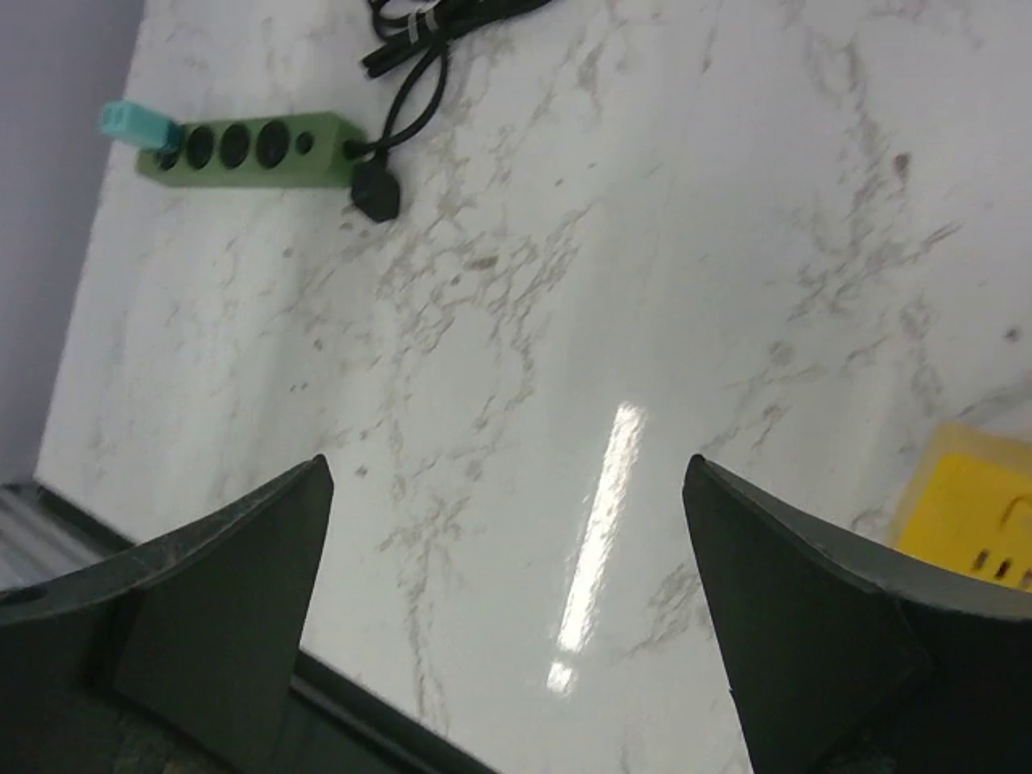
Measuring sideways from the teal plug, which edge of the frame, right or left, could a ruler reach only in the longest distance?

right

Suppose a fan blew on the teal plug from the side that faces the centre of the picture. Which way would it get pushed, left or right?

left

